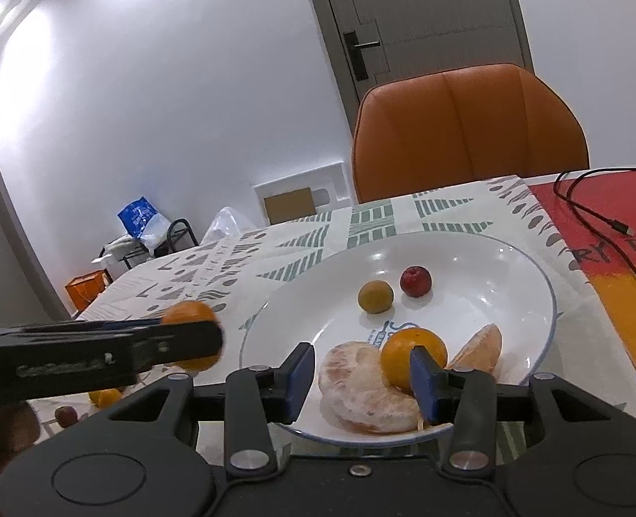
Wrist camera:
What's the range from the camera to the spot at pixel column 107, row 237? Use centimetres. Roughly 220.8 cm from the viewpoint.
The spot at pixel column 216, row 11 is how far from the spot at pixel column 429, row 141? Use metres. approx 1.432 m
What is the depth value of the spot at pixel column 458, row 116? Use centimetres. It's about 69.6 cm away.
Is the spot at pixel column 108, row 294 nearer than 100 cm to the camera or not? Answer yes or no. yes
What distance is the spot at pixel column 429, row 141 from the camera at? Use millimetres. Looks like 696 mm.
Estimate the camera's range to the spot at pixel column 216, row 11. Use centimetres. The depth is 147.3 cm.
